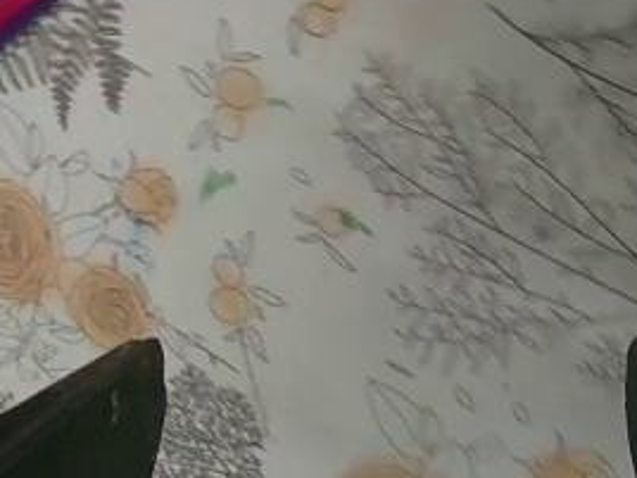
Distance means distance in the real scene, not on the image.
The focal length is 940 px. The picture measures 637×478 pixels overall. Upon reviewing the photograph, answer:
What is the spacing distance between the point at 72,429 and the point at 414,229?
0.452 ft

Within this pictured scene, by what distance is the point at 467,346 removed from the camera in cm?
23.7

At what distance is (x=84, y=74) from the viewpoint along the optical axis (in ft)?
0.88

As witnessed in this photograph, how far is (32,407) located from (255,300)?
14.9 centimetres

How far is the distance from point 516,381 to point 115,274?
0.12m

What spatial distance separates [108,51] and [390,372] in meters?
0.12

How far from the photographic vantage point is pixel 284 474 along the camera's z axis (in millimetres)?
272

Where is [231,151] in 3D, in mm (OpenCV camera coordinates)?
(-23, -24, 254)

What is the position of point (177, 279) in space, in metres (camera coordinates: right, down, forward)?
(-0.040, 0.012, 0.272)

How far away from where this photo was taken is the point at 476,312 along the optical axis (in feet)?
0.77

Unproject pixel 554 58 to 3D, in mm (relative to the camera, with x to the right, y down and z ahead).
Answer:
(54, -41, 210)

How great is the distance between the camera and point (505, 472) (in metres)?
0.24

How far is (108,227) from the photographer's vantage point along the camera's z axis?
27.8 centimetres

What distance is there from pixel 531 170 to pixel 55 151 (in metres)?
0.14

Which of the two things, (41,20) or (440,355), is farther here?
(41,20)

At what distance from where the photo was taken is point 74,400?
11.5 cm

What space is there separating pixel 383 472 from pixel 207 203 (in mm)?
88

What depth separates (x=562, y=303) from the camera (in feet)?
0.73

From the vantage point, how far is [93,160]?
0.902ft
